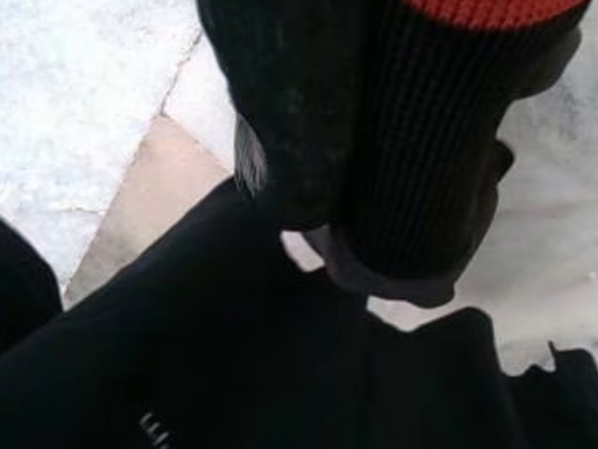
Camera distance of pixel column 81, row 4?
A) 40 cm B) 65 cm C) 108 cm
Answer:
B
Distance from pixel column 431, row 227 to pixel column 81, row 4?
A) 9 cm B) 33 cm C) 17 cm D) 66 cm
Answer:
D
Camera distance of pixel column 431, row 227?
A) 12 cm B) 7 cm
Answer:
B
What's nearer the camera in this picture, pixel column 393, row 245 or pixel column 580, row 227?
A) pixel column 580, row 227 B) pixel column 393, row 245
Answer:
B
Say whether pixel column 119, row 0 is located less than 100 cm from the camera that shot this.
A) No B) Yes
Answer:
B
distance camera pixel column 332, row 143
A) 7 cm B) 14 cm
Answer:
A
